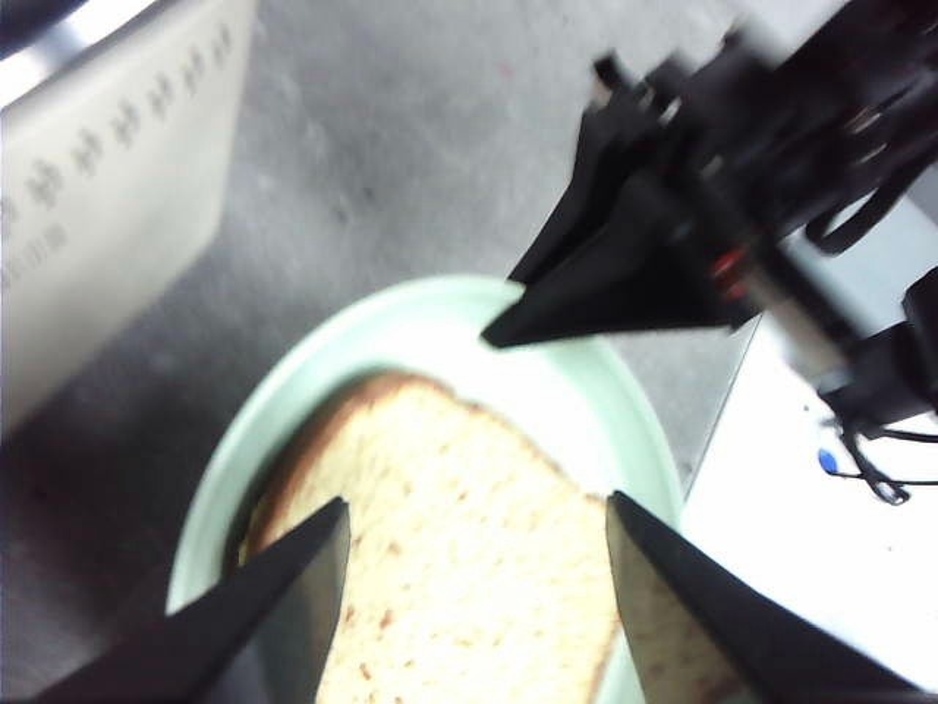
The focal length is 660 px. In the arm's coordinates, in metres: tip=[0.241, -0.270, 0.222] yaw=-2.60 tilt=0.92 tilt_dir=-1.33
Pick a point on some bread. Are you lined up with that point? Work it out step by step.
Bread: at (479, 597)
Spot straight below the gripper: (385, 583)
Offset right in the picture ≈ 0.028 m
Offset up in the picture ≈ -0.002 m
Picture right, in the arm's axes = (cos(yaw), sin(yaw)) = (cos(-2.60), sin(-2.60)) = (-0.857, -0.516)
Picture up, in the arm's axes = (-sin(yaw), cos(yaw)) = (0.516, -0.857)
Move = offset right × picture right + offset up × picture up = 0.028 × (-0.857, -0.516) + (-0.002) × (0.516, -0.857) = (-0.025, -0.013) m
New position = tip + move = (0.241, -0.270) + (-0.025, -0.013) = (0.216, -0.283) m
Distance to move = √((-0.025)² + (-0.013)²) = 0.028 m
Lined up (within 0.02 m)? 0.028 ≥ 0.02, so no
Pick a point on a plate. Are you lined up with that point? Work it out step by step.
Plate: at (572, 395)
Spot straight below the gripper: (385, 583)
Offset right in the picture ≈ 0.074 m
Offset up in the picture ≈ 0.078 m
Picture right, in the arm's axes = (cos(yaw), sin(yaw)) = (cos(-2.60), sin(-2.60)) = (-0.857, -0.516)
Picture up, in the arm's axes = (-sin(yaw), cos(yaw)) = (0.516, -0.857)
Move = offset right × picture right + offset up × picture up = 0.074 × (-0.857, -0.516) + 0.078 × (0.516, -0.857) = (-0.023, -0.105) m
New position = tip + move = (0.241, -0.270) + (-0.023, -0.105) = (0.218, -0.375) m
Distance to move = √((-0.023)² + (-0.105)²) = 0.107 m
Lined up (within 0.02 m)? 0.107 ≥ 0.02, so no
